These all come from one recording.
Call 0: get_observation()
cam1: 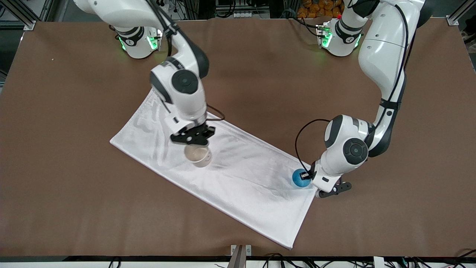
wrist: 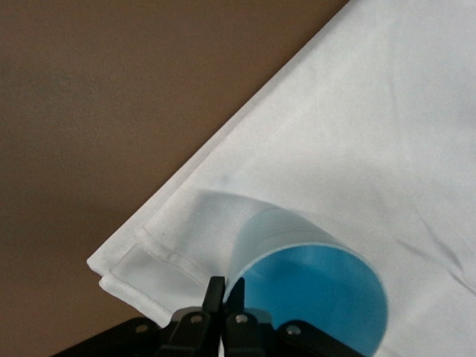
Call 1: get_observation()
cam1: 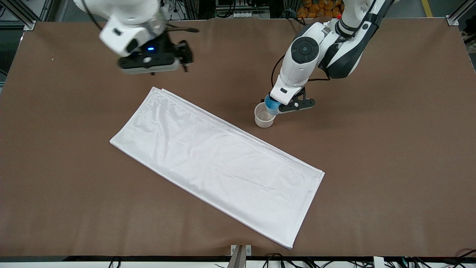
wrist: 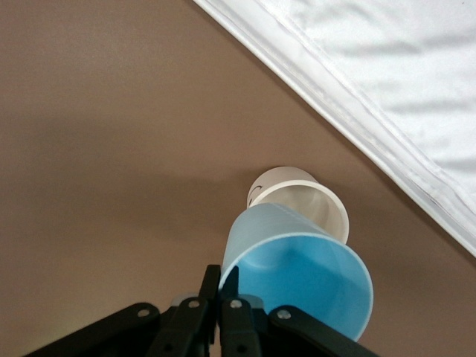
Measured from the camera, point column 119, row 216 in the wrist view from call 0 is 22 centimetres away.
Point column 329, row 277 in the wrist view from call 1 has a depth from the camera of 18 centimetres.
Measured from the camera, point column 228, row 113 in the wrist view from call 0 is 22 centimetres away.
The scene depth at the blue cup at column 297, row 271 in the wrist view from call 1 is 21 centimetres.
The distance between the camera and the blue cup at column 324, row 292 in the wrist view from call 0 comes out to 19 centimetres.
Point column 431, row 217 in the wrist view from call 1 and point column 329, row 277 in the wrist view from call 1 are 22 centimetres apart.
